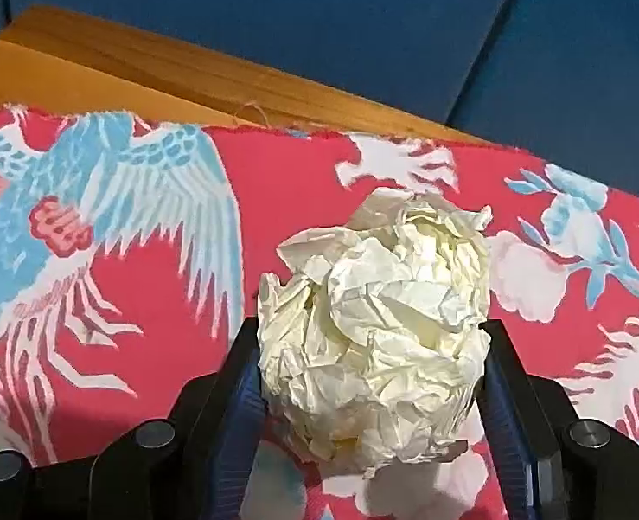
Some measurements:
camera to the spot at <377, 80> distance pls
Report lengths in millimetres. 419 mm.
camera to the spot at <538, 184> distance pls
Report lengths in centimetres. 21.6 cm.
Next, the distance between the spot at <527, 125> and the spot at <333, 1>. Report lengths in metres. 0.255 m.
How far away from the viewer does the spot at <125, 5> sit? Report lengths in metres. 0.317 m.
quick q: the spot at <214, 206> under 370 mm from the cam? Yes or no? Yes.
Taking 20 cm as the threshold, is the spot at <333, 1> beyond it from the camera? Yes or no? Yes.
